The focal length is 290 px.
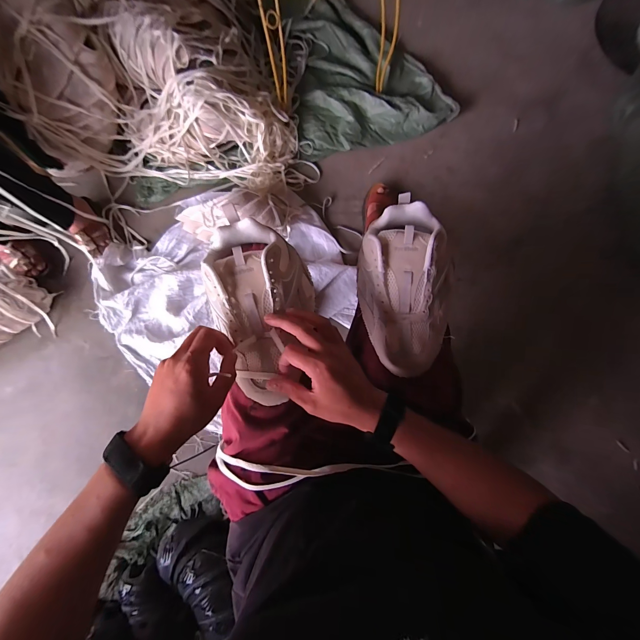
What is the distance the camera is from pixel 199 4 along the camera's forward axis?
80.7cm

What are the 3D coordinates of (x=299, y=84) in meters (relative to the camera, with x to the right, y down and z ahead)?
(-0.069, -0.779, 0.948)

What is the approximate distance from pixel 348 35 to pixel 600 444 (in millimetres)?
1546

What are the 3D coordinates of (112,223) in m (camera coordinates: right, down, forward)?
(-0.670, -0.311, 0.924)

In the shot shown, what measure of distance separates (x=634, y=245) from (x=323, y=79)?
110.7cm

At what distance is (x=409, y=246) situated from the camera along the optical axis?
0.39 metres

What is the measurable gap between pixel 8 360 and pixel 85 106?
2.583ft

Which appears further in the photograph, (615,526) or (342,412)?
(615,526)

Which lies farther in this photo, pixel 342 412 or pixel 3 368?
pixel 3 368

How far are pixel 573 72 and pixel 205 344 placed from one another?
142.4 cm

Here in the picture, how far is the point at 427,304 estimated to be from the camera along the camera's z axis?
399 millimetres

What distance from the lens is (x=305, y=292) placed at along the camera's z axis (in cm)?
40.3

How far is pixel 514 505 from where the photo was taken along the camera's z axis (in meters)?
0.29

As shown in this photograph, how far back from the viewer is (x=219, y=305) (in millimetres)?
370

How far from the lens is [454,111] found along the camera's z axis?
0.91 metres

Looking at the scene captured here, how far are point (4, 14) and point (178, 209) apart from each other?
0.47 m

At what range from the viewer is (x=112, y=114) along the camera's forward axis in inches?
30.72

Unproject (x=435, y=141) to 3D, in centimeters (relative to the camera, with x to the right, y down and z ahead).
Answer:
(38.5, -59.8, 95.9)

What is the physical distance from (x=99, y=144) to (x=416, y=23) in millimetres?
1071

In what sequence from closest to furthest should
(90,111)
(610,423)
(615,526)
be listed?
(90,111), (615,526), (610,423)

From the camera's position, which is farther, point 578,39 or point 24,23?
point 578,39

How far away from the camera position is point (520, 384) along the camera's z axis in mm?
1039

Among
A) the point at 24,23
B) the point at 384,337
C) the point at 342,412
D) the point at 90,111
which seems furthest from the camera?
the point at 90,111
